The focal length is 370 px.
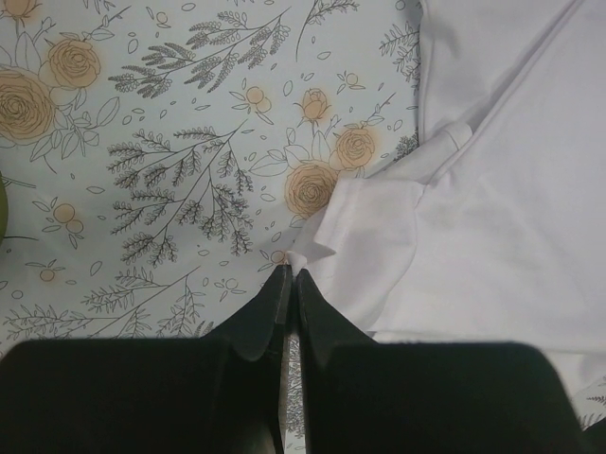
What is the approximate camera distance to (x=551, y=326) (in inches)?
12.13

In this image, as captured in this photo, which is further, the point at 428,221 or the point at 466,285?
the point at 466,285

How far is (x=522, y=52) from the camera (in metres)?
0.252

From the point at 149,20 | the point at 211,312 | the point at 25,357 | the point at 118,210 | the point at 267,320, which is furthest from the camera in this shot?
the point at 211,312

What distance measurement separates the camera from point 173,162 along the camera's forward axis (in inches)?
9.14

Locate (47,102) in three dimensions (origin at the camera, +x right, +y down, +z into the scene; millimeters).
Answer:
(-143, -74, 212)

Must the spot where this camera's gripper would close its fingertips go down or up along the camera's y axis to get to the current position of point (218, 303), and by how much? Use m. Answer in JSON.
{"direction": "down", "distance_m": 0.033}

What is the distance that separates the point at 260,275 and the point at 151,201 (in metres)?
0.087

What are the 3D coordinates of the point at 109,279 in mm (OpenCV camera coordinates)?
(-122, 32, 242)

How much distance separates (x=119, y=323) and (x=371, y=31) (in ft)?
0.833

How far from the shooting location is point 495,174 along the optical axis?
0.871 ft

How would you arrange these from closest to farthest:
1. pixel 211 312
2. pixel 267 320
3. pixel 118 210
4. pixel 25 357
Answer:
pixel 25 357 → pixel 267 320 → pixel 118 210 → pixel 211 312

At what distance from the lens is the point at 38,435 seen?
0.093ft

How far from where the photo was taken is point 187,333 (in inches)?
10.23

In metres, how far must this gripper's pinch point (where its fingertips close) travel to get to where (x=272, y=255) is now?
0.110

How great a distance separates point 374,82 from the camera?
243 mm

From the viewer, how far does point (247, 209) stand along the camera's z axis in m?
0.247

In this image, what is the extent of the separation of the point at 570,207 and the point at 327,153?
20.2cm

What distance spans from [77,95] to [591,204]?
0.375 metres

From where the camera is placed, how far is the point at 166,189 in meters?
0.235

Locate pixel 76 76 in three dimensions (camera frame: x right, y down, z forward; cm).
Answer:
(-12.6, -8.9, 21.2)

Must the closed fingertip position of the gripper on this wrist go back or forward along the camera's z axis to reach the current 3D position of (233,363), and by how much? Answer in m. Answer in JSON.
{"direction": "back", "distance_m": 0.112}

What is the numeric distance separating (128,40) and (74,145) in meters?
0.069

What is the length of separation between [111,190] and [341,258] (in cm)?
14.9

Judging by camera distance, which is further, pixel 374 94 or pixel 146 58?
pixel 374 94

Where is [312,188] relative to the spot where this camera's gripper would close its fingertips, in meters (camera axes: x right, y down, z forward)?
(0.013, -0.046, 0.103)
